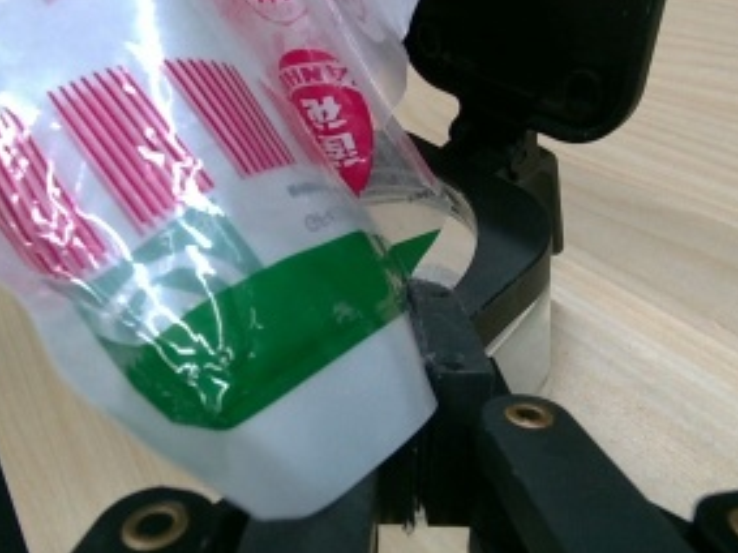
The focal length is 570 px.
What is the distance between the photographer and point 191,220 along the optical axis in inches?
2.28

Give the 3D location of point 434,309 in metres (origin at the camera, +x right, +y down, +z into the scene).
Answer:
(0.011, 0.005, 0.094)

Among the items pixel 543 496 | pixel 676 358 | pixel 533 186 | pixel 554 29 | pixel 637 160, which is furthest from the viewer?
pixel 637 160

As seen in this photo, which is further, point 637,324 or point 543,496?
point 637,324

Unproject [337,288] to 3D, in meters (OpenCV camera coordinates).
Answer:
(-0.004, 0.001, 0.064)

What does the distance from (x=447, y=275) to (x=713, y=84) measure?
21.6cm

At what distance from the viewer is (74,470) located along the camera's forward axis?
219 millimetres

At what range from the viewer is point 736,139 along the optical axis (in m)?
0.242

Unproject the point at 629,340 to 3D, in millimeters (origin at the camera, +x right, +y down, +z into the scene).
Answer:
(89, 22, 197)

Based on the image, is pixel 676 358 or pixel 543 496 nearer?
pixel 543 496

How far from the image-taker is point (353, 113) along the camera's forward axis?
0.087 m

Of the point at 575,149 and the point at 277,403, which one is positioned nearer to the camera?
the point at 277,403

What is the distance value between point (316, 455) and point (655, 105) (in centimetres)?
26.8

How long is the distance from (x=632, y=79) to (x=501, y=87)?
35 millimetres

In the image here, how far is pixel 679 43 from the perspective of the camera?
292mm

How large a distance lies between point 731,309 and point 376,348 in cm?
17.7

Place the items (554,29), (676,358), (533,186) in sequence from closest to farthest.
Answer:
(554,29), (533,186), (676,358)

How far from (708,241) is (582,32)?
132 millimetres

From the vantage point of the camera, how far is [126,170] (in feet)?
0.187

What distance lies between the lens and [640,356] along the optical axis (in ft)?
0.632

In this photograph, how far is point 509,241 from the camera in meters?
0.130

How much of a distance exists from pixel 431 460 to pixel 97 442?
0.636ft

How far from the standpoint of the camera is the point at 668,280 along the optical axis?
0.208m
